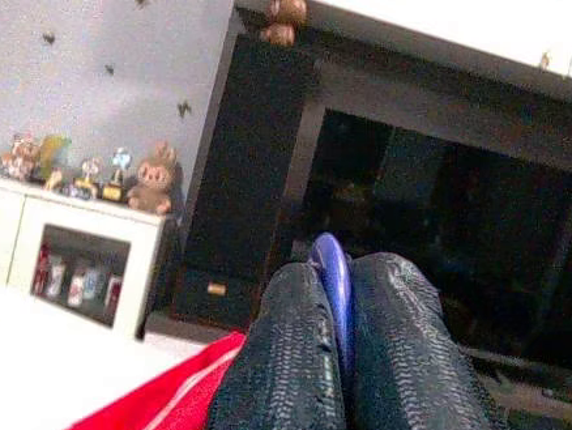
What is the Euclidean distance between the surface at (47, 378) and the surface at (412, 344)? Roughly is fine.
73 centimetres
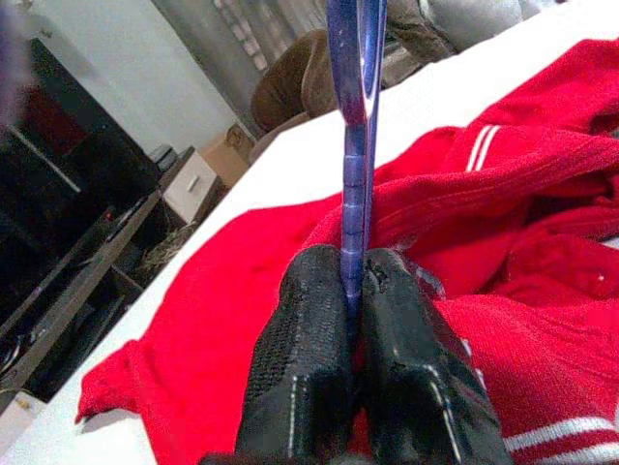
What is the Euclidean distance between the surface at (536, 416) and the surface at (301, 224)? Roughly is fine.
35 centimetres
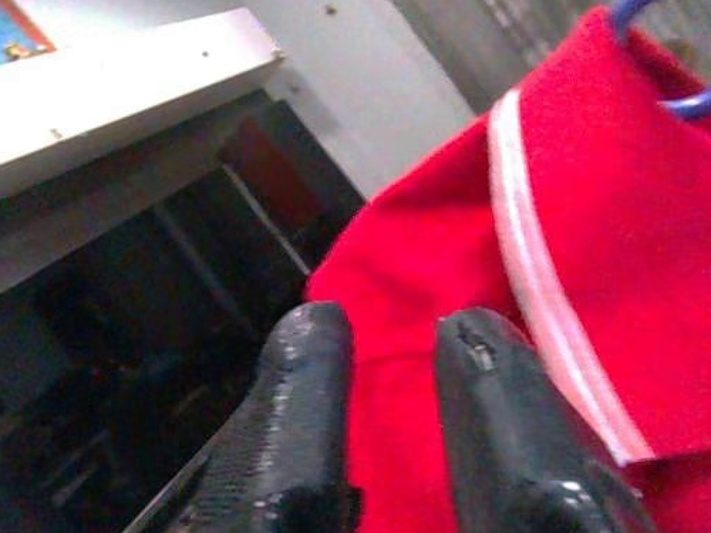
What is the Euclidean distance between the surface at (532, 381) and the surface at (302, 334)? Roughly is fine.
3 centimetres
